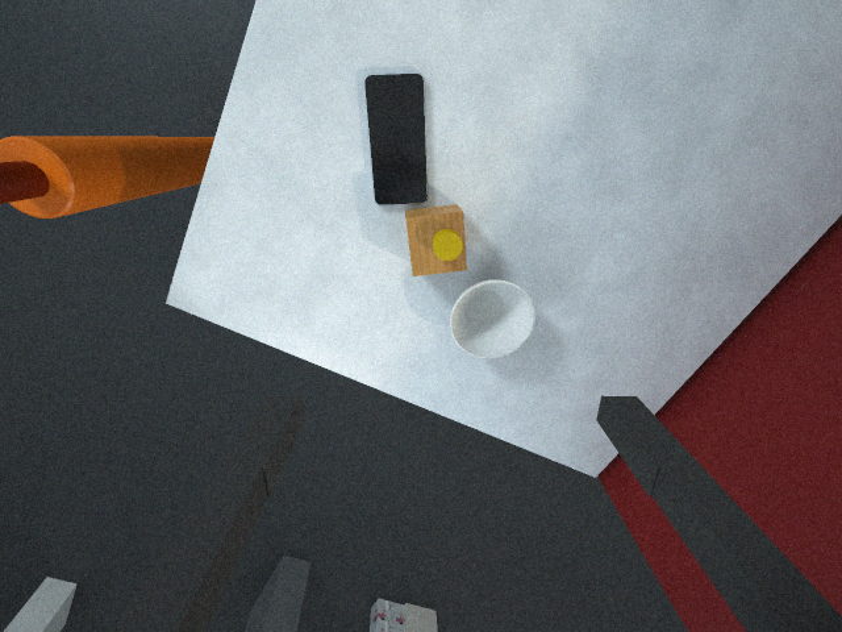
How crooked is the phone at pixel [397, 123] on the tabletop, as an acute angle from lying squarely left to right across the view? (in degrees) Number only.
88
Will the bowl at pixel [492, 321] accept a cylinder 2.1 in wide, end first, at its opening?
Yes
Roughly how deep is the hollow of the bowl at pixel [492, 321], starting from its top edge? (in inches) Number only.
1.9
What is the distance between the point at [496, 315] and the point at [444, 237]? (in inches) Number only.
6.7
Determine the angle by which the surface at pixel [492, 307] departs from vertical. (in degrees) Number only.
90
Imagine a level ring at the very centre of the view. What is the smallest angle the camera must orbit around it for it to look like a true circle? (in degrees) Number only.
25
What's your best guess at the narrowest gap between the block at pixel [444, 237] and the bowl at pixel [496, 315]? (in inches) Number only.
1.0
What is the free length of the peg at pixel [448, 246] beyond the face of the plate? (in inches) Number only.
0.7
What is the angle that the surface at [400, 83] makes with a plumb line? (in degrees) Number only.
90
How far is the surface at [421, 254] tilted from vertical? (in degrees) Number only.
90
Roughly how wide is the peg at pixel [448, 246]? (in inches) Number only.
1.3
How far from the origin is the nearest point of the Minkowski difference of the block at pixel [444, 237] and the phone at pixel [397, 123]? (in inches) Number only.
0.2
